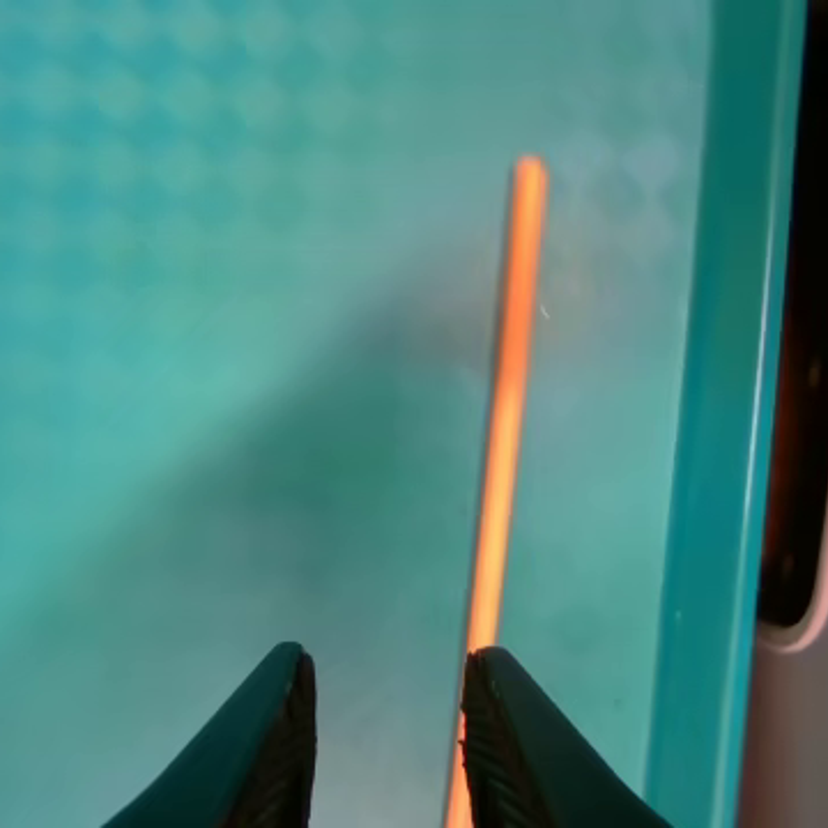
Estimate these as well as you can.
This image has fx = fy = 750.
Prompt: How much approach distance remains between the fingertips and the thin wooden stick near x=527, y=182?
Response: 11.7 cm.

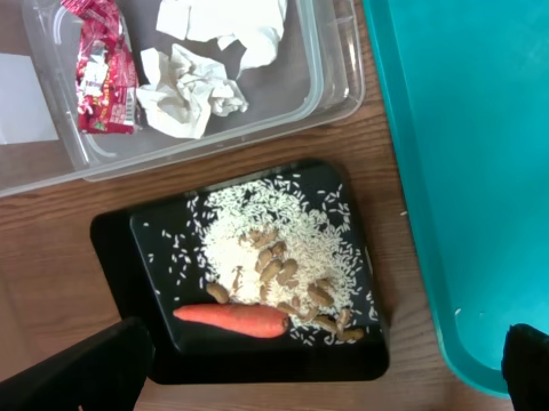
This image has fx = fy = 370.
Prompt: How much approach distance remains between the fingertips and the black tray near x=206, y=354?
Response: 22.0 cm.

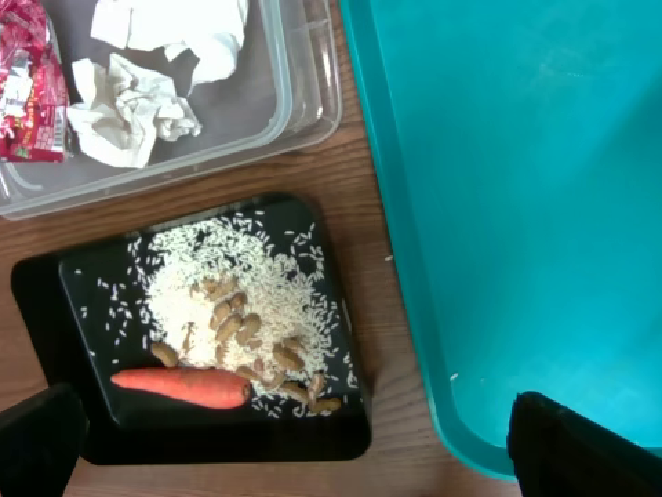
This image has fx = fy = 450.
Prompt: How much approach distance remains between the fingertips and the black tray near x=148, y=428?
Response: 22.1 cm.

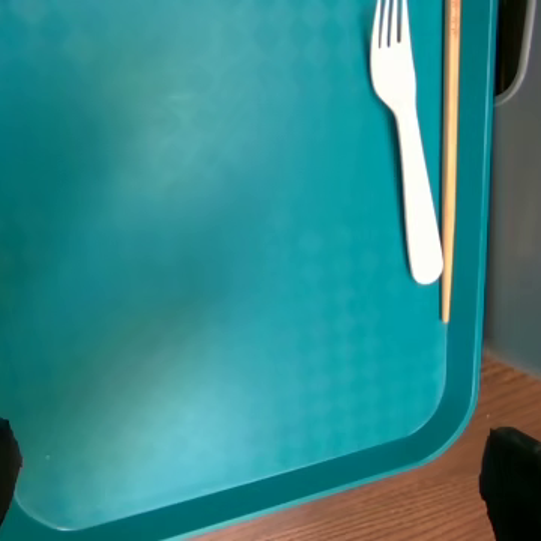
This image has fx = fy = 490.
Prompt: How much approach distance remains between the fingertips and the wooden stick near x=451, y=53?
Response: 21.9 cm.

